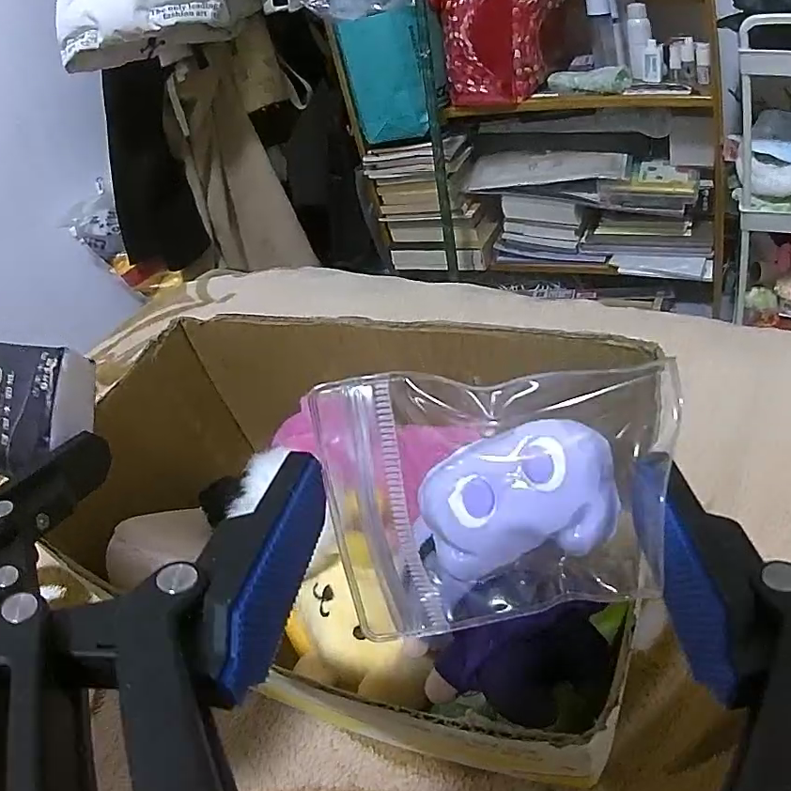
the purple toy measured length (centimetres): 4
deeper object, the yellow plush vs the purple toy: yellow plush
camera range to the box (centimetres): 28
